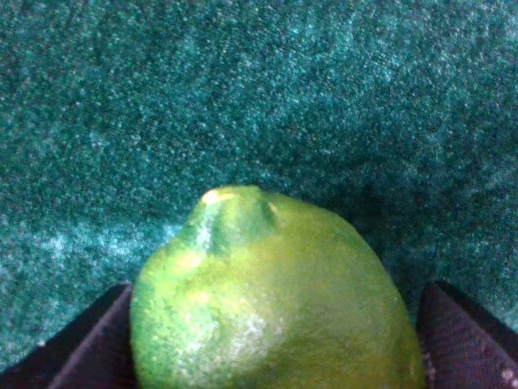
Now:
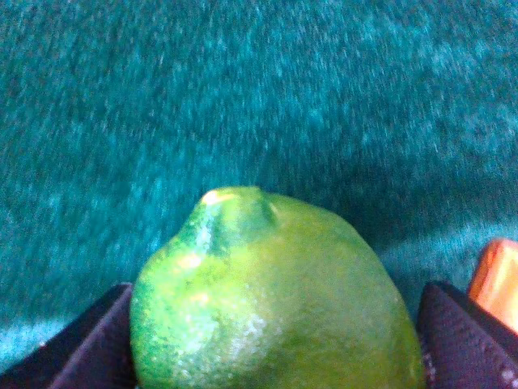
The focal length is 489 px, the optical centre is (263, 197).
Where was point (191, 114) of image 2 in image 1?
[257, 133]
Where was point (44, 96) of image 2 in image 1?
[54, 94]
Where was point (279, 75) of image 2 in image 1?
[386, 85]
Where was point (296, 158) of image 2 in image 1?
[395, 201]
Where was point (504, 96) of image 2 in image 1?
out of view
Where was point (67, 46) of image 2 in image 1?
[91, 25]
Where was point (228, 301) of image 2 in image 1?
moved
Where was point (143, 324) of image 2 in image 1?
moved
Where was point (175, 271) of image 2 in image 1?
moved
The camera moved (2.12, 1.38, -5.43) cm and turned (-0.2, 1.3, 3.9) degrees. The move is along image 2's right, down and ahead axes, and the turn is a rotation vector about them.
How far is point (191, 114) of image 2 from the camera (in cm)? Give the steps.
Match in image 1: (257, 133)
Lens distortion: small
Without the rotation = (257, 133) rotated by (0.2, -1.3, -3.9) degrees = (241, 132)
Shift in x = 241 − 191 = 50 px
Pixels from centre = 241 − 263 = -22 px
Depth = (focal length × move right − pixels from centre × move ahead) / shift = (489 × 2.12 − (-22) × (-5.43)) / 50 = (1036.68 − 119.46) / 50 = 917.22 / 50 = 18.3 cm
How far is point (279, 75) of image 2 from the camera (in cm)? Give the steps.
Match in image 1: (386, 85)
Lens distortion: small
Without the rotation = (386, 85) rotated by (0.2, -1.3, -3.9) degrees = (366, 76)
Shift in x = 366 − 279 = 87 px
Pixels from centre = 366 − 263 = 103 px
Depth = (focal length × move right − pixels from centre × move ahead) / shift = (489 × 2.12 − 103 × (-5.43)) / 87 = (1036.68 − (-559.29)) / 87 = 1595.97 / 87 = 18.3 cm
